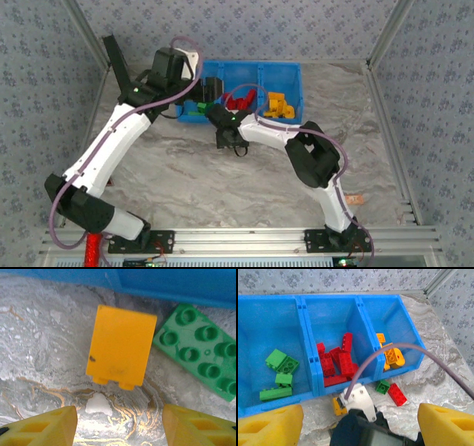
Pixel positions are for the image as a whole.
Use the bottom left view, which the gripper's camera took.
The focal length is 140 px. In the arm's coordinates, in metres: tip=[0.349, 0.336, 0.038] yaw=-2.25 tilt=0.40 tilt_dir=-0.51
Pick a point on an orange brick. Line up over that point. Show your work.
Orange brick: at (121, 348)
Where the gripper would land: (121, 402)
Error right in the picture ≈ 0.003 m
Error up in the picture ≈ 0.041 m
Picture right, in the arm's axes = (cos(yaw), sin(yaw)) = (cos(-2.25), sin(-2.25)) = (-0.628, -0.778)
Picture up, in the arm's axes = (-sin(yaw), cos(yaw)) = (0.778, -0.628)
Move = error right × picture right + error up × picture up = 0.003 × (-0.628, -0.778) + 0.041 × (0.778, -0.628) = (0.030, -0.028) m
New position = tip + move = (0.349, 0.336) + (0.030, -0.028) = (0.379, 0.308) m
Distance to move = √(0.030² + (-0.028)²) = 0.041 m
Already lined up (within 0.02 m)? 0.041 ≥ 0.02, so no
